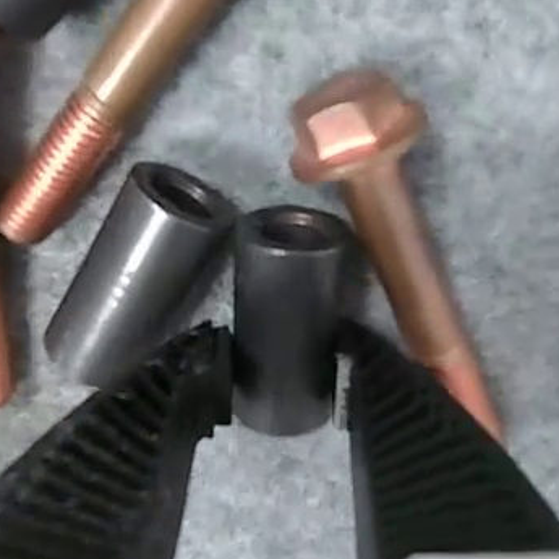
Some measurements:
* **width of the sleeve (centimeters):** 1.7
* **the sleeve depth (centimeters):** 11.1
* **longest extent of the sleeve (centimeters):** 3.7
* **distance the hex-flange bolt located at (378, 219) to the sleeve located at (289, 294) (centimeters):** 1.7
